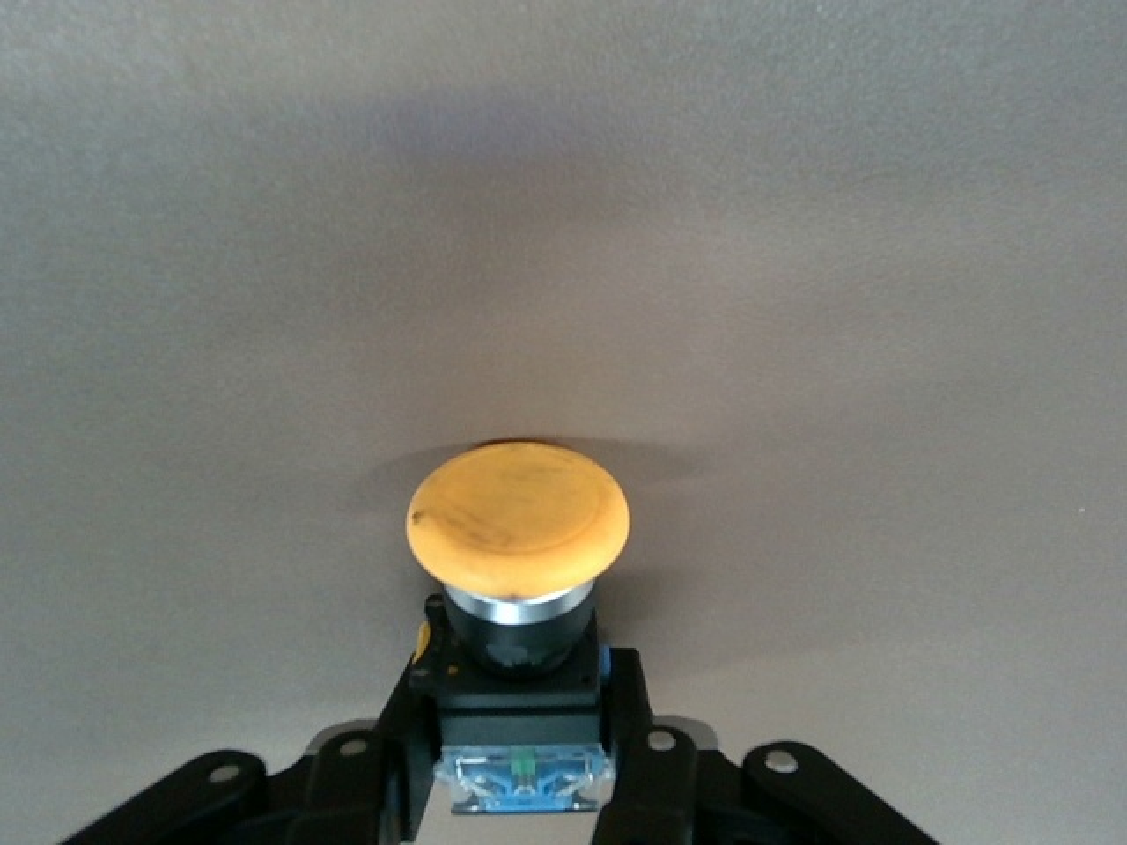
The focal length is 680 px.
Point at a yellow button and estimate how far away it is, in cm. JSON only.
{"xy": [518, 518], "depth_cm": 11.6}
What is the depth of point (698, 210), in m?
0.115
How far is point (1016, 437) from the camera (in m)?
0.142
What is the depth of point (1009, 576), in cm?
16.1
